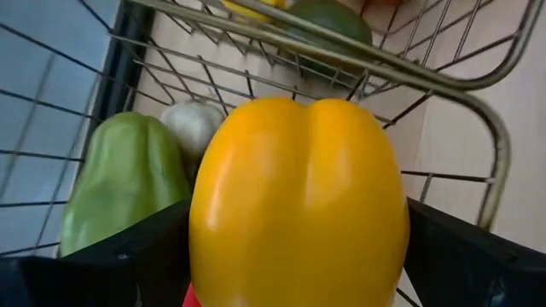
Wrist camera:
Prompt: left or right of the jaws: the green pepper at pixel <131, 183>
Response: Hmm, left.

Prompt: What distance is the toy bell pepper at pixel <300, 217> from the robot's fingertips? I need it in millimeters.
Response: My estimate: 32 millimeters.

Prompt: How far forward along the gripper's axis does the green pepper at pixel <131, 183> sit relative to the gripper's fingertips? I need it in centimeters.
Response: Looks like 3.8 centimeters.

